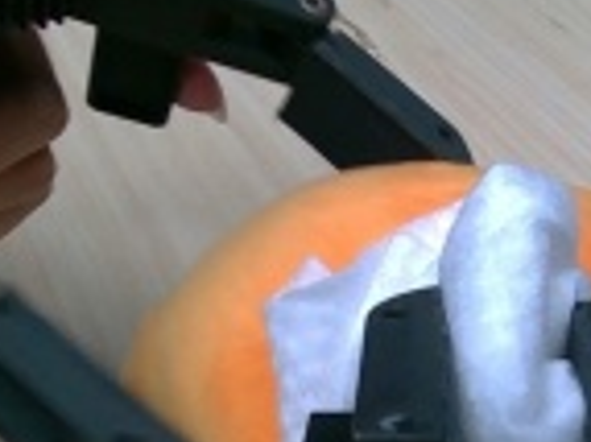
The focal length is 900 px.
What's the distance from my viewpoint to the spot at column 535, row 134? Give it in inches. 13.2 in
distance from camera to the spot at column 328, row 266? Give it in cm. 12.6 cm
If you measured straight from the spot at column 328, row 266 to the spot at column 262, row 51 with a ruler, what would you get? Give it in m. 0.068 m
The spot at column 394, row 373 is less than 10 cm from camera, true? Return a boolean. true
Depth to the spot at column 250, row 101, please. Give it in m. 0.367 m
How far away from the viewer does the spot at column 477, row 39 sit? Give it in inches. 15.3 in
